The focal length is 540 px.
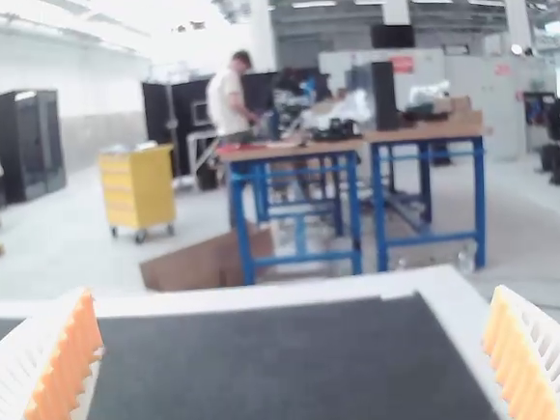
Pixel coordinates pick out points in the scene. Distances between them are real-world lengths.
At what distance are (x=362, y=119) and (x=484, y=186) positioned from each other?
0.885m

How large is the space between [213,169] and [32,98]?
2.933 meters

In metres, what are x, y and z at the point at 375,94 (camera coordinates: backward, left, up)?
(-2.994, -0.550, 0.675)

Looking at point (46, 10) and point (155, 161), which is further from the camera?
point (46, 10)

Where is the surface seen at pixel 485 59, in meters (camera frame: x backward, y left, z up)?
(-7.291, -3.124, 2.321)

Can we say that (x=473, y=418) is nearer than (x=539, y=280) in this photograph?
Yes

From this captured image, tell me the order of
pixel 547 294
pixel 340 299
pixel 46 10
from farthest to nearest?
pixel 46 10, pixel 547 294, pixel 340 299

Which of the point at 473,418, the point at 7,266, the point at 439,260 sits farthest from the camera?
the point at 7,266

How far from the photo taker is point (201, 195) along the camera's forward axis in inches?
265.62

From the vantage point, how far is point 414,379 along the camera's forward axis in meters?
0.679

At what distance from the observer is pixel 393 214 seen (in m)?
4.647

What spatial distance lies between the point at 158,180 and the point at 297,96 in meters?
1.462

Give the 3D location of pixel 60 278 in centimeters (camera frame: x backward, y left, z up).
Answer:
(-383.0, 172.5, -53.1)

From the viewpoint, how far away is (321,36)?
738.9 centimetres

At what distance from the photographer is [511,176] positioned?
669.3 centimetres

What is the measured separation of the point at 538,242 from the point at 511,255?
420mm

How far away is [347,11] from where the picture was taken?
23.554 ft

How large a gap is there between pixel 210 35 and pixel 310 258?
6072 millimetres

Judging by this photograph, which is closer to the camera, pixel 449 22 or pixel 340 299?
pixel 340 299

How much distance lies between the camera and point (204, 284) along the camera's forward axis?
10.649 feet

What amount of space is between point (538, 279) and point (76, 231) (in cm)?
462.7

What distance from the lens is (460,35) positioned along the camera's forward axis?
7.479 meters

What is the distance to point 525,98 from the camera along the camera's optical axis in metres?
7.315
